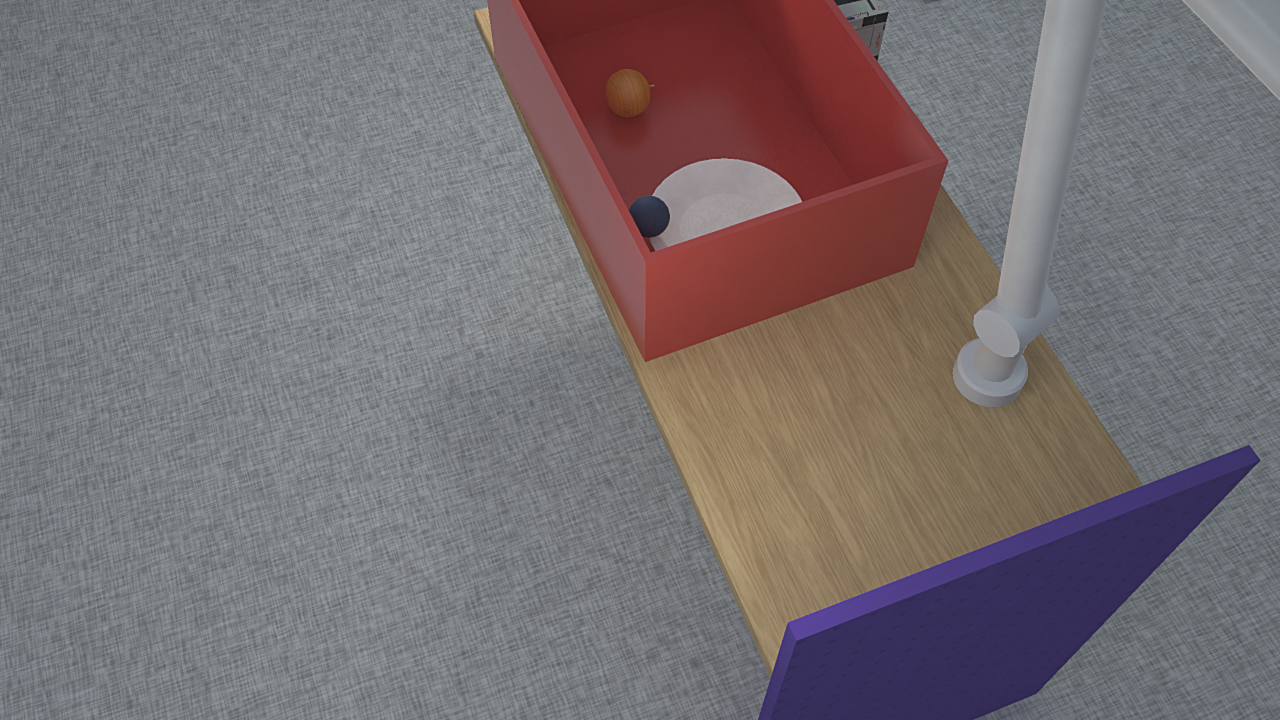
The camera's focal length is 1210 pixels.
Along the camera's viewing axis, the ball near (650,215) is 1.61m out.
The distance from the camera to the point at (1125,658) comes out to 2.04m.
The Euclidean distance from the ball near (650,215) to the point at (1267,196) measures 1.63m.
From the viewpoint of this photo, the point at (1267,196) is 2.56m away.
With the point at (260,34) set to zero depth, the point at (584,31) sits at -0.92m.
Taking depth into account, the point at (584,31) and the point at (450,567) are 0.94m apart.
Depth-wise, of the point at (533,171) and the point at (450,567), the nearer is the point at (450,567).
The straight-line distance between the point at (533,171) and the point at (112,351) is 0.92m.
